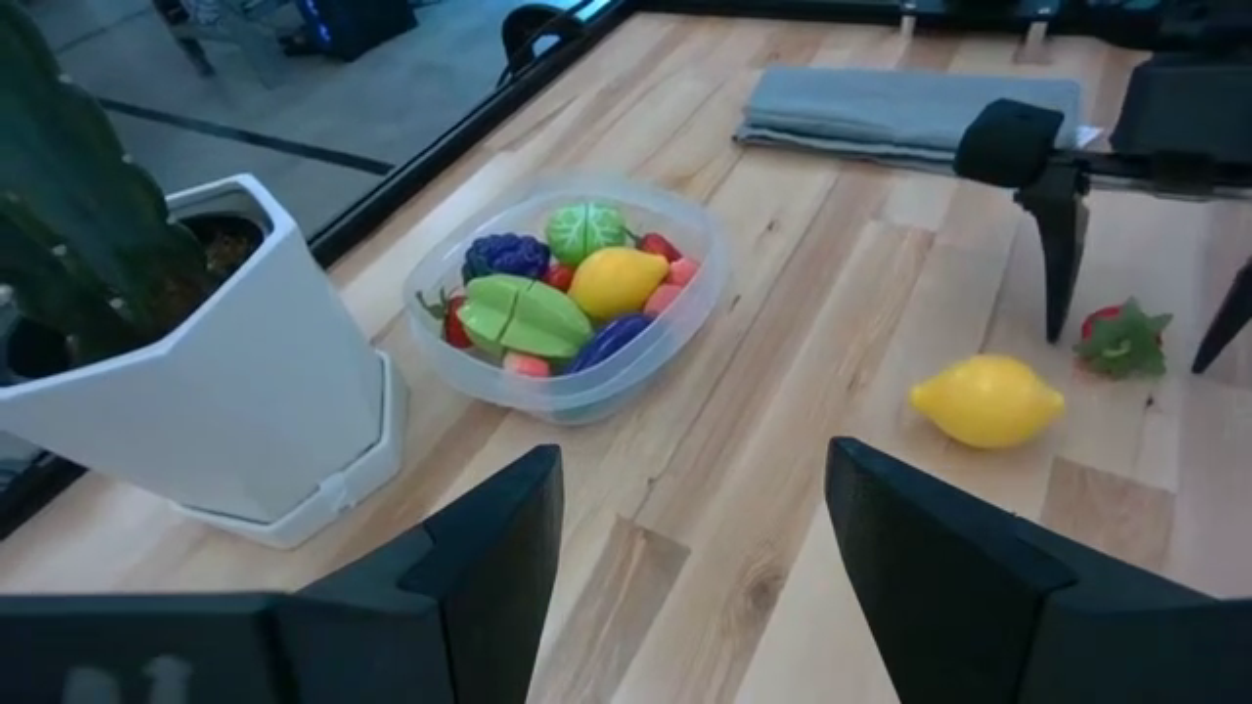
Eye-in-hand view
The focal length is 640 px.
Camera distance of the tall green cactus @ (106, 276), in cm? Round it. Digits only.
24
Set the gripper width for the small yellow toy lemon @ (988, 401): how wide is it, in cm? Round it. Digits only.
5
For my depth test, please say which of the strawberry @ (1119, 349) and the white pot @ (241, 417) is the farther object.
strawberry
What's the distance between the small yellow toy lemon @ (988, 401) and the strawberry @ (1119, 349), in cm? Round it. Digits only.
9
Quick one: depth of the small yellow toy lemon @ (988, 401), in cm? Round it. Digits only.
28
